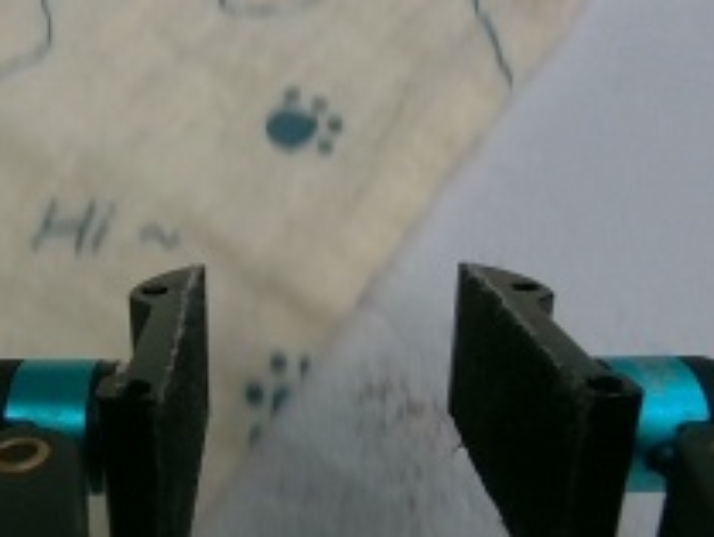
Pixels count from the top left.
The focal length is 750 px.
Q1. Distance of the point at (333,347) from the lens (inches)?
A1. Close to 5.0 inches.

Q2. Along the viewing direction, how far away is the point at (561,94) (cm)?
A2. I'd say 16.4 centimeters.

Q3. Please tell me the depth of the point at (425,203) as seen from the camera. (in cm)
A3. It's roughly 14.5 centimeters from the lens.

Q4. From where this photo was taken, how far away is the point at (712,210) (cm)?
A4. Its depth is about 15.4 centimeters.

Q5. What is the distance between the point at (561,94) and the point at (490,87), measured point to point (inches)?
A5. 0.6 inches or so.

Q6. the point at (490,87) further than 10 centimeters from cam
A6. yes

